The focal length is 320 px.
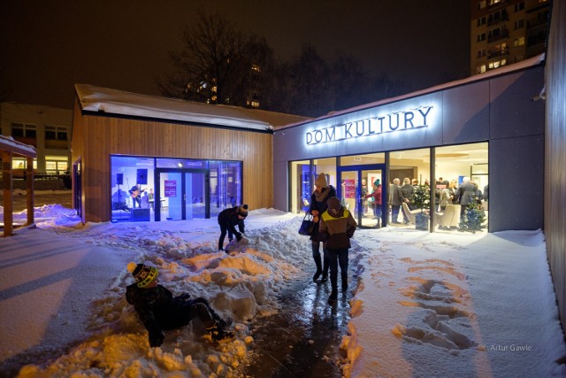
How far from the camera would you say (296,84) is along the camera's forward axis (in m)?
35.3

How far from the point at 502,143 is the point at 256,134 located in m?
12.0

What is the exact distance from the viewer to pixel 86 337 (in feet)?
12.7

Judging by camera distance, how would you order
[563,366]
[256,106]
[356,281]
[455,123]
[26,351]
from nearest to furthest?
[563,366], [26,351], [356,281], [455,123], [256,106]

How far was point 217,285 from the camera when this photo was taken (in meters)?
5.59

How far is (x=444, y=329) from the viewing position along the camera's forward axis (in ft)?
13.2

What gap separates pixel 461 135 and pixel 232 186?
11.5 m

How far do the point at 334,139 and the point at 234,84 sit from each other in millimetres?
20341

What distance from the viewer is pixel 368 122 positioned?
43.3 feet

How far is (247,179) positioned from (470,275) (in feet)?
43.7

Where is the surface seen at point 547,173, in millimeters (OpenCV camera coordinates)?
(5256, -316, 6445)

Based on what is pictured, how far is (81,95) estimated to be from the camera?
47.0 feet

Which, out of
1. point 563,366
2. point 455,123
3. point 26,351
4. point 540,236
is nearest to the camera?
point 563,366

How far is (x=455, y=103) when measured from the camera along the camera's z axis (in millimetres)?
10383

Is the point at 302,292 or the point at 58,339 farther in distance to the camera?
the point at 302,292

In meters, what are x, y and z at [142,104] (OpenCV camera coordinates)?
(-6.58, -3.94, 15.25)

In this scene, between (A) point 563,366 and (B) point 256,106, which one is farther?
(B) point 256,106

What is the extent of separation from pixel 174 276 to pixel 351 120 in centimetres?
1039

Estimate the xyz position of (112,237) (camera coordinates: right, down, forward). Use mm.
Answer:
(-5548, 1585, 10586)

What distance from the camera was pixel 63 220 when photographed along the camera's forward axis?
15.5m

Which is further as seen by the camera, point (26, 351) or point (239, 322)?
point (239, 322)

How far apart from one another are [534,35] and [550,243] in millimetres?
64531

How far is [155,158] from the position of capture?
15.3 m
